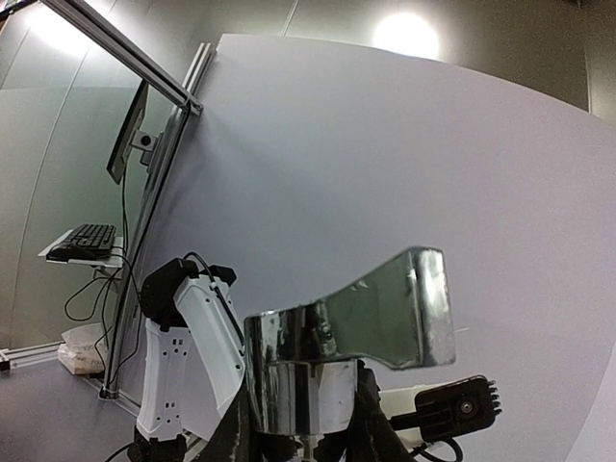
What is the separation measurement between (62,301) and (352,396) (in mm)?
1596

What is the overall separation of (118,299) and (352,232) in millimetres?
533

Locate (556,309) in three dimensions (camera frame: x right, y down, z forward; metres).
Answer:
(0.489, 0.149, 0.493)

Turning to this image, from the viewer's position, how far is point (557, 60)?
0.850m

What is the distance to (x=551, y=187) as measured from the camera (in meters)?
0.517

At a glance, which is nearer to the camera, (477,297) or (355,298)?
(355,298)

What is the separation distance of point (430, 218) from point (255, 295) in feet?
1.176

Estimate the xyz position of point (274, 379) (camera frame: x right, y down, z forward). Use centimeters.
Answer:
(-0.6, 3.6, 7.5)

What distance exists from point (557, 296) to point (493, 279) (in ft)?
0.494

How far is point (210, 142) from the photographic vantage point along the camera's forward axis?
0.685m

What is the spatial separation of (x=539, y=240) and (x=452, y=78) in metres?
0.363

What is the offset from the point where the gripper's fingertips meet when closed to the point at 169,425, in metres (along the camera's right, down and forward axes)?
(-0.207, 0.251, 0.335)

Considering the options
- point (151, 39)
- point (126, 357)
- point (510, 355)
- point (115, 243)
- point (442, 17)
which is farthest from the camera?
point (151, 39)

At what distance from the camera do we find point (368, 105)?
0.616 m

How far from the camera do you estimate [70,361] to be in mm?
672

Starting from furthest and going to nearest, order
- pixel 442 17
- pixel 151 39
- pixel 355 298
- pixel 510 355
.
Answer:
1. pixel 151 39
2. pixel 442 17
3. pixel 510 355
4. pixel 355 298

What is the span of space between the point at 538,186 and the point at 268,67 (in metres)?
0.618

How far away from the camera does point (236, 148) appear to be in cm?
66.9

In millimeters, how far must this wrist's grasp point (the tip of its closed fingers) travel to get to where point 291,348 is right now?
31

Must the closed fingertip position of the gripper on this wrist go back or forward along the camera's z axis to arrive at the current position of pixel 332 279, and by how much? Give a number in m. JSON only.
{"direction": "forward", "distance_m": 0.504}

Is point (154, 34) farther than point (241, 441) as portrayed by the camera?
Yes

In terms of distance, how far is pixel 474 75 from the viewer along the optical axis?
0.570 metres

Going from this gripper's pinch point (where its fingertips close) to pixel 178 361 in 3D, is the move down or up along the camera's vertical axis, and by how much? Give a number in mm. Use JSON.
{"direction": "down", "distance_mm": 140}

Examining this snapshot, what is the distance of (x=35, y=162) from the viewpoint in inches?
52.67

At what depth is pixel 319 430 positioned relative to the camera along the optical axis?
0.072 meters

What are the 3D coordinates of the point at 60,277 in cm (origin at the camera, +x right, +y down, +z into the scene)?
(-108.9, 20.8, 122.0)
